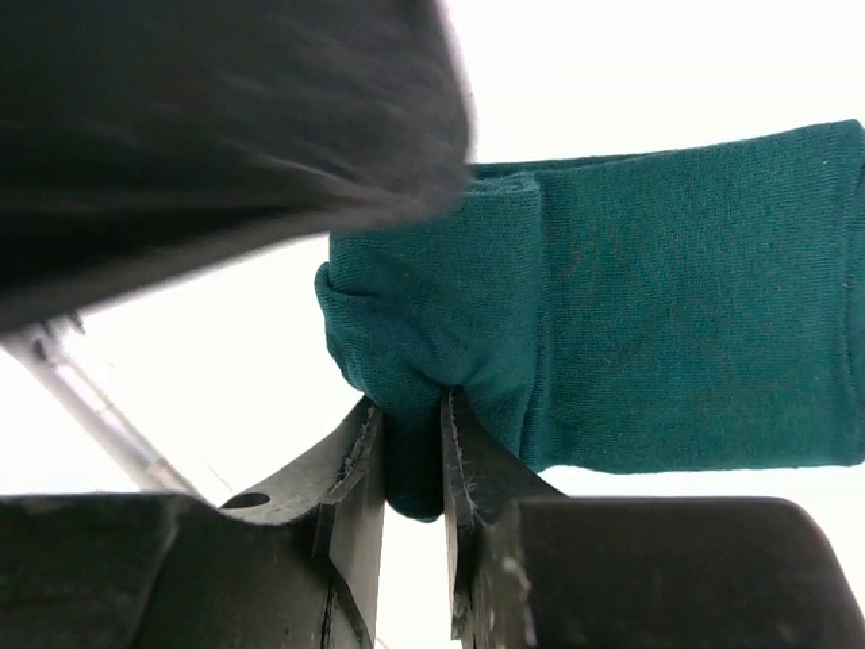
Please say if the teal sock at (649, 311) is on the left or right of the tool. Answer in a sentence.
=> To grasp the teal sock at (649, 311), the jaws have to slide right.
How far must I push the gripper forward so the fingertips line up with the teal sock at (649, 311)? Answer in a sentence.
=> The approach-axis offset between the TCP and the teal sock at (649, 311) is 1 cm.
